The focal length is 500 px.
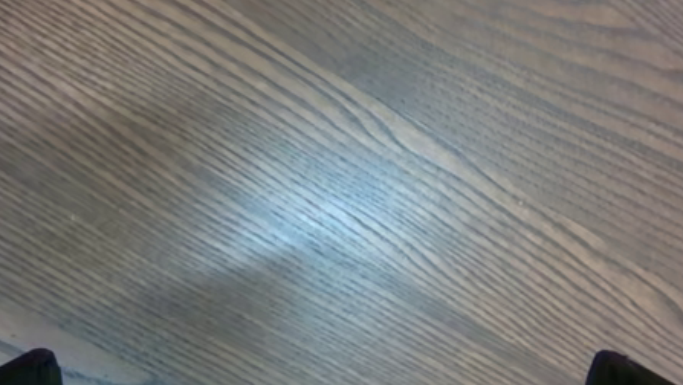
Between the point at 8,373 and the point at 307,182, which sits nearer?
the point at 8,373

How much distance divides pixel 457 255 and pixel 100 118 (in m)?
0.180

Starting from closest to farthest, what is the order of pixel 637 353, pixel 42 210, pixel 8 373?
pixel 8 373 → pixel 42 210 → pixel 637 353

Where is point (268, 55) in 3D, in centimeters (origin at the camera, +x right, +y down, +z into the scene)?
(-3.4, -6.4, 23.1)

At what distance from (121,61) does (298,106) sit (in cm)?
8.1

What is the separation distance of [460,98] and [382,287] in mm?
104

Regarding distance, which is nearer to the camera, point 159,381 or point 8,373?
point 8,373

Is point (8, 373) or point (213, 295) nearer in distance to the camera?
point (8, 373)

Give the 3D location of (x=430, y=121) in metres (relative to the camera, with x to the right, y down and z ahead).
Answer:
(0.044, -0.035, 0.252)

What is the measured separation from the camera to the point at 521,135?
265 mm

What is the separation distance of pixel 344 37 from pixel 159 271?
13.9 centimetres

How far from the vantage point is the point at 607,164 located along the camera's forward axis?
0.280m

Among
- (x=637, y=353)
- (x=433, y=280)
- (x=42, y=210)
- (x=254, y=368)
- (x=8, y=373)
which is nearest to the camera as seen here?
(x=8, y=373)

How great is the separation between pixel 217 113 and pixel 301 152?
4.2cm

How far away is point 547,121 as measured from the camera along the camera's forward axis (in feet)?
0.887

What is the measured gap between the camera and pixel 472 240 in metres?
0.255

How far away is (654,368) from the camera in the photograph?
0.281m

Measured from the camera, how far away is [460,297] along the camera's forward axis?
0.824 ft

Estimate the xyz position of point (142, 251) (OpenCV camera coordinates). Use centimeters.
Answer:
(-8.7, 2.6, 21.2)

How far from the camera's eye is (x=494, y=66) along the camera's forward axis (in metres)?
0.263

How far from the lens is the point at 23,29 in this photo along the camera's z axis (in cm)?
20.3

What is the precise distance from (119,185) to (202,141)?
4.0 cm

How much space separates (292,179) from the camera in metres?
0.231
